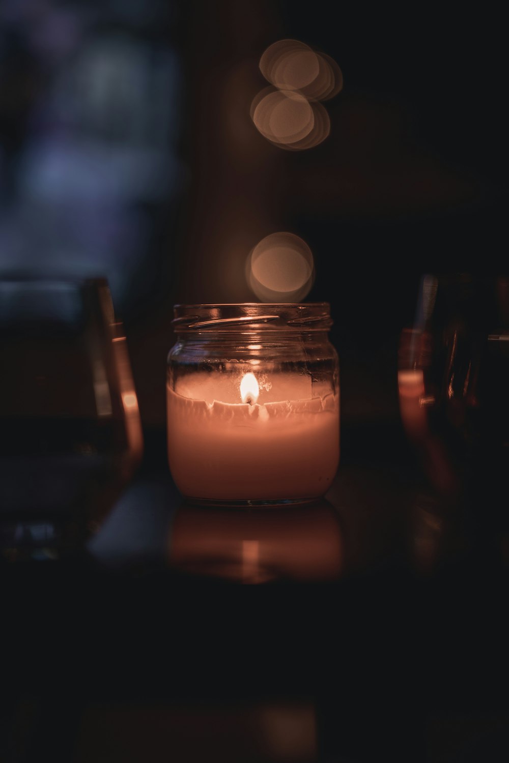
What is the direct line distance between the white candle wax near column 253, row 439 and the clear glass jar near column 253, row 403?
0.015 m

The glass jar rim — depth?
0.449 m

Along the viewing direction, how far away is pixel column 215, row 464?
0.441 m

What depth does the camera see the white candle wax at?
0.442 m

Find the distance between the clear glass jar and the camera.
0.447 m

